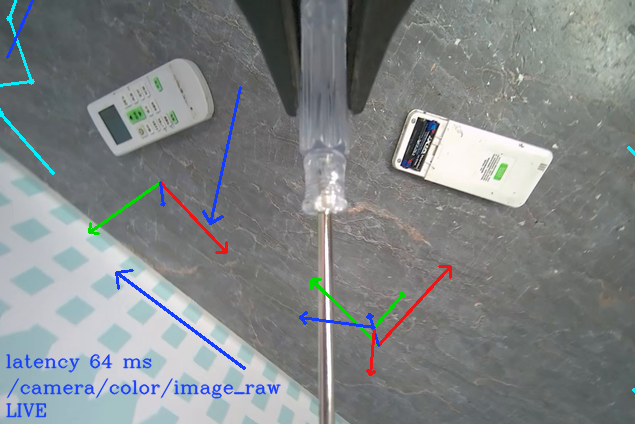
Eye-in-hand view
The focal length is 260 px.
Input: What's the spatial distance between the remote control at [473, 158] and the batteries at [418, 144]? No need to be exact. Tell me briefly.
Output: It's about 54mm.
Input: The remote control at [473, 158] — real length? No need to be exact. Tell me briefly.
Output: It's about 140mm long.
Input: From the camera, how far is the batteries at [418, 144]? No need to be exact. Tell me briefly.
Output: Looks like 263mm.
